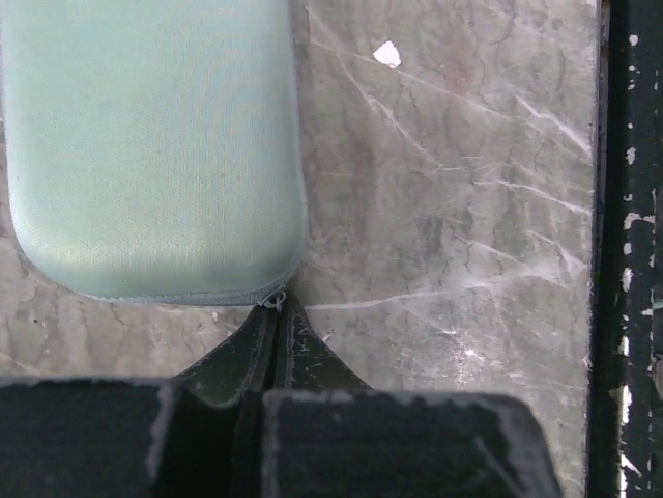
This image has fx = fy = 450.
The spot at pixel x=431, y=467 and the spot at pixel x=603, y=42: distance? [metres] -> 0.18 m
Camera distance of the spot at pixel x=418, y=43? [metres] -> 0.16 m
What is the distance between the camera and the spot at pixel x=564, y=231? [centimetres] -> 16 cm
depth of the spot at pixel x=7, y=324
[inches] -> 6 in
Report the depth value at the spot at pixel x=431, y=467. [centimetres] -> 3 cm
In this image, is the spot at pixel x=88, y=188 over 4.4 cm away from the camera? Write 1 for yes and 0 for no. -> 1
